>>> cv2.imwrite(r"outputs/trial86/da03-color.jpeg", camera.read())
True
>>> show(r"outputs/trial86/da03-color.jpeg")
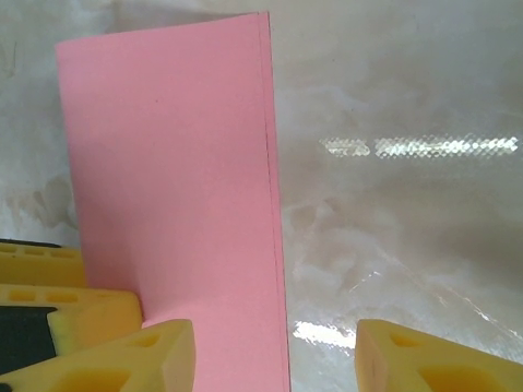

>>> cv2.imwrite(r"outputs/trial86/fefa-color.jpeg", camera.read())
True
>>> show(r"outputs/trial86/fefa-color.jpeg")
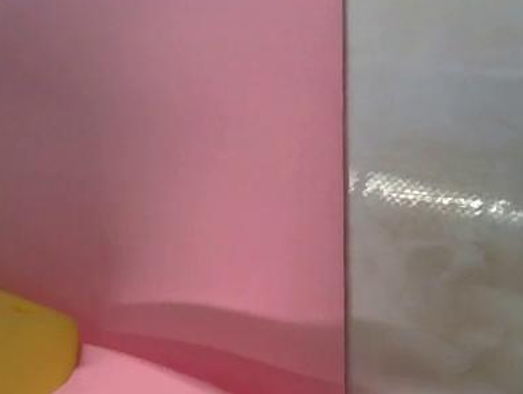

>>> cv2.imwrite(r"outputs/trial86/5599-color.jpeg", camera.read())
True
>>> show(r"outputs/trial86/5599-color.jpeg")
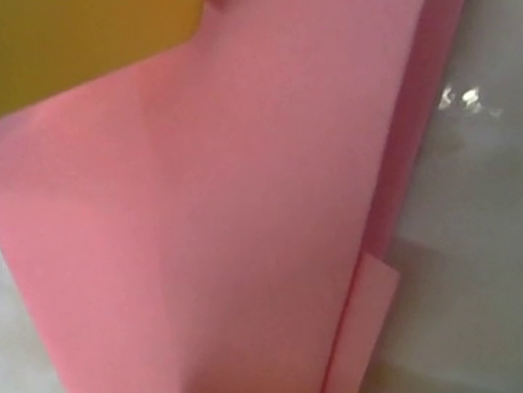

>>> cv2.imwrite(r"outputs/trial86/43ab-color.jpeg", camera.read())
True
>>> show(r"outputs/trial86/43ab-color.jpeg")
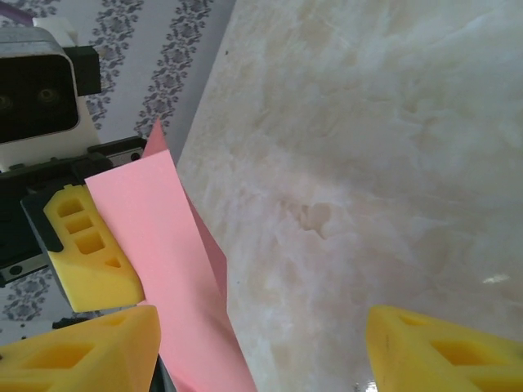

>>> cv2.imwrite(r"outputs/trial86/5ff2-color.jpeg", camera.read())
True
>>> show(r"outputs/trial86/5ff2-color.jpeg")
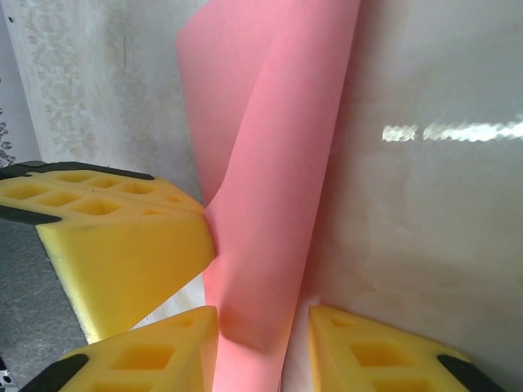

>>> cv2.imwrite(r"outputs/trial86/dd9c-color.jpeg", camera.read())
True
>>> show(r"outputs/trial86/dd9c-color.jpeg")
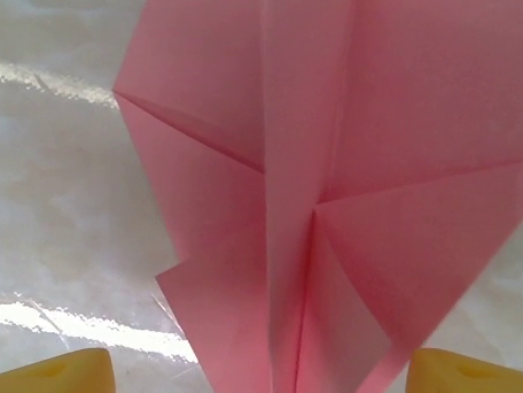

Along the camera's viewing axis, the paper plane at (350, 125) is 119 mm out.
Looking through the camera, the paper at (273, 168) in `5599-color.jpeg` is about 75 mm away.
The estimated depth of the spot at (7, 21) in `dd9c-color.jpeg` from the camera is 110 mm.
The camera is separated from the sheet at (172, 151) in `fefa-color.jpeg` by 136 mm.
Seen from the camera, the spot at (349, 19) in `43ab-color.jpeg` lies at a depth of 302 mm.
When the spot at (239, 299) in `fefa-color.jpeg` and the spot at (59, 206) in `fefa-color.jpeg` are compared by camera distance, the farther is the spot at (59, 206) in `fefa-color.jpeg`.
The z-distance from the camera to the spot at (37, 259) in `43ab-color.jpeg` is 167 mm.
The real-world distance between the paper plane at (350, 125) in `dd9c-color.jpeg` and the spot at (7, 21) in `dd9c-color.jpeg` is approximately 90 mm.
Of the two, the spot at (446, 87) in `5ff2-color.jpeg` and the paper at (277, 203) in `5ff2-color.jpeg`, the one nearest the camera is the spot at (446, 87) in `5ff2-color.jpeg`.
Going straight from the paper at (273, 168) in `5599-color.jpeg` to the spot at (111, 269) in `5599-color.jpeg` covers 35 mm.
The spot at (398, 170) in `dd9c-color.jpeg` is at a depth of 116 mm.
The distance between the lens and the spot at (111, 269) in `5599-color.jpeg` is 92 mm.
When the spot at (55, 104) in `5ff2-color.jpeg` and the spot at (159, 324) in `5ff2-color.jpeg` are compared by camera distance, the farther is the spot at (55, 104) in `5ff2-color.jpeg`.
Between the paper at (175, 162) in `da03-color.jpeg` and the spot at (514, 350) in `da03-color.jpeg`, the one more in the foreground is the spot at (514, 350) in `da03-color.jpeg`.
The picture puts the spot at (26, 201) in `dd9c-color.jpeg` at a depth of 119 mm.
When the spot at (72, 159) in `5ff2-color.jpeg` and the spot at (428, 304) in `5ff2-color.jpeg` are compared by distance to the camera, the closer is the spot at (428, 304) in `5ff2-color.jpeg`.
